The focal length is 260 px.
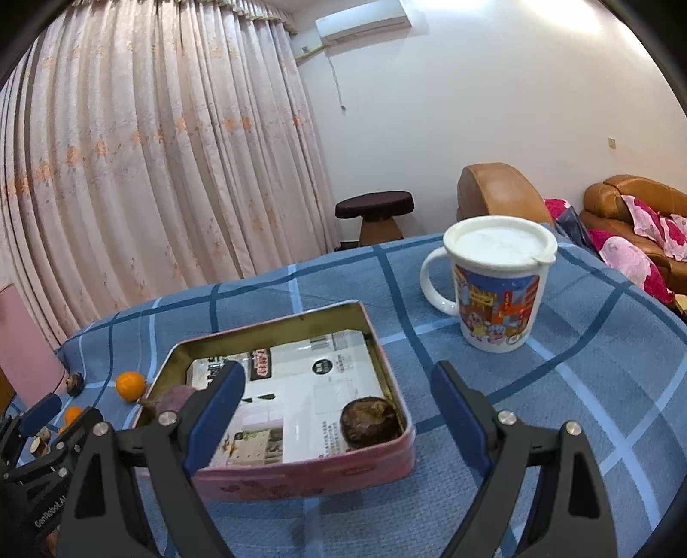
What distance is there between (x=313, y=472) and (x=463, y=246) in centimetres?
18.6

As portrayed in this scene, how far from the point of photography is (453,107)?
1.627 m

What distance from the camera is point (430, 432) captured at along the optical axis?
0.513 feet

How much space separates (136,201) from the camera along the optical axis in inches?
35.87

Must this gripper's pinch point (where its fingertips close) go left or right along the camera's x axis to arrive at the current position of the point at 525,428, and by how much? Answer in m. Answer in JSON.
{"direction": "right", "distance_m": 0.059}

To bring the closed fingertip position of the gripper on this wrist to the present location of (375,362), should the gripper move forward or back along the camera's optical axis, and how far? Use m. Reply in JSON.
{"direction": "forward", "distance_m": 0.098}

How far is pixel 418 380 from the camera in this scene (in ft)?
0.664

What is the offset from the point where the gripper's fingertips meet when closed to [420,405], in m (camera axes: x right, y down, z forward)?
(0.063, 0.048, 0.050)

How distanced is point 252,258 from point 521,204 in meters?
1.505

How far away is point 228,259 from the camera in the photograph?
1371mm

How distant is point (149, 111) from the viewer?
2.695ft

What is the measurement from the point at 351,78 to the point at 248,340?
2.539 metres

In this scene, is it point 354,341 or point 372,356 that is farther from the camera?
point 354,341

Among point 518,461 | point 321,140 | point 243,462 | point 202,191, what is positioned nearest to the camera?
point 518,461

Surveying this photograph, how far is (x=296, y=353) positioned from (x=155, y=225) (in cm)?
116.7

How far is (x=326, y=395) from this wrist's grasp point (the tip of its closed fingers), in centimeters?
9.3

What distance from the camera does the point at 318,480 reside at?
118mm

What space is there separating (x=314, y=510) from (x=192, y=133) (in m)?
1.588

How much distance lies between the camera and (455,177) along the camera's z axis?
1.978 metres

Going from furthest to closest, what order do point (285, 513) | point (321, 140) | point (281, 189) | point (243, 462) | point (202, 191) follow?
point (321, 140) > point (281, 189) > point (202, 191) > point (243, 462) > point (285, 513)

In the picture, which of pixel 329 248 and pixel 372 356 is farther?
pixel 329 248

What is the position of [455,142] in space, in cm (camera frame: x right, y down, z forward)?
(102.8, -129.5, 180.2)

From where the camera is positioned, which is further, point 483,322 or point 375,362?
point 375,362

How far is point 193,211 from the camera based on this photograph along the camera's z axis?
3.928 feet

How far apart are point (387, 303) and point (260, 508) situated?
0.224m

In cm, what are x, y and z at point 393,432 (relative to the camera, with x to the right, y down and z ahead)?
(3.7, 8.8, 14.8)

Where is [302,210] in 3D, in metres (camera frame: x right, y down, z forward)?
(-0.270, -0.688, 2.085)
